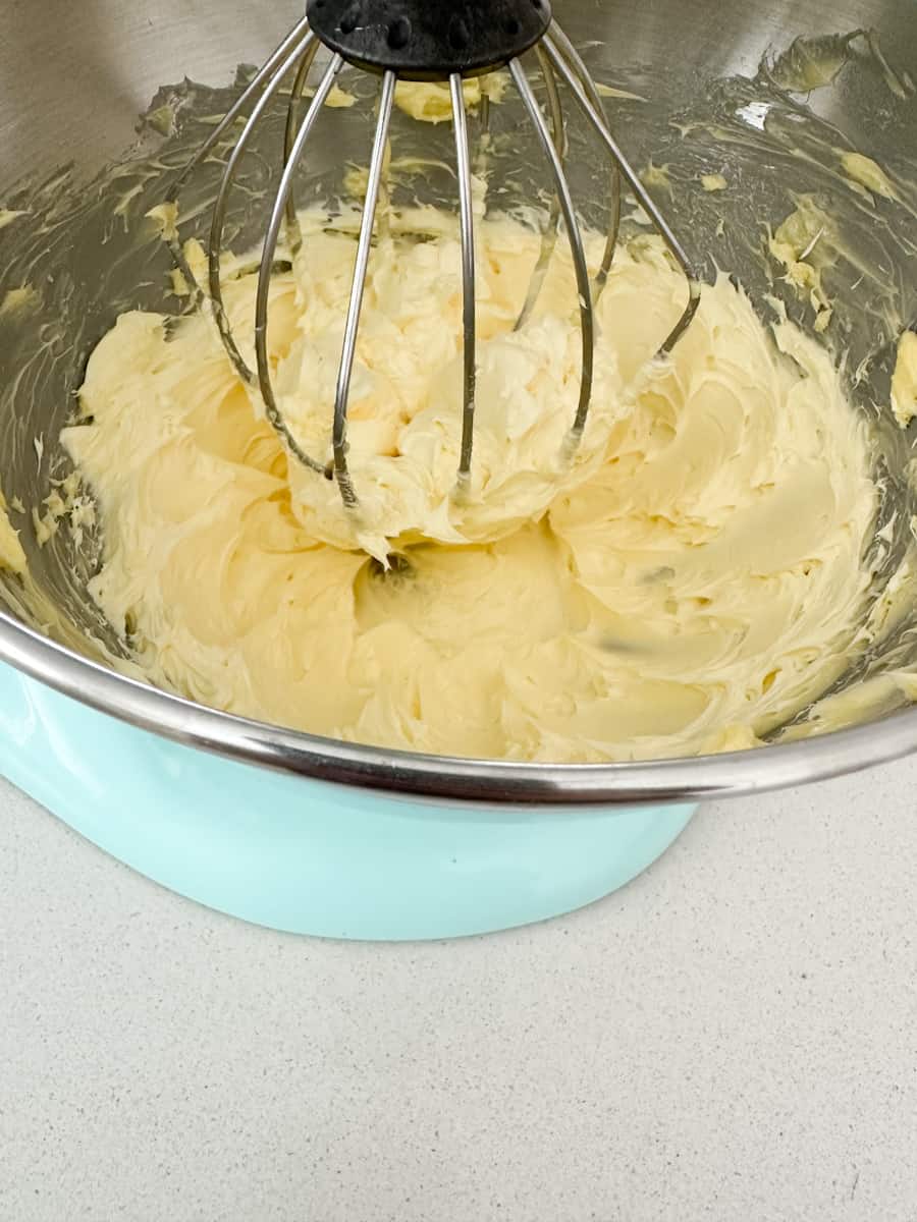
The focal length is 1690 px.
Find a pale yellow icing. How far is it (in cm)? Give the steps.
Pixel: (534, 543)
Edge pixels: (88, 482), (864, 537)
Span in pixels = sqrt((864 - 88)^2 + (537 - 482)^2) = 778 px
Real span: about 18.2 cm
Distance from the camera = focal length * real span / span in pixels = 1690 * 18.2 / 778 = 39.5 cm
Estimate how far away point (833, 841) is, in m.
0.396
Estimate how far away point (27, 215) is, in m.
0.379
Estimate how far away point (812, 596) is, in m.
0.383
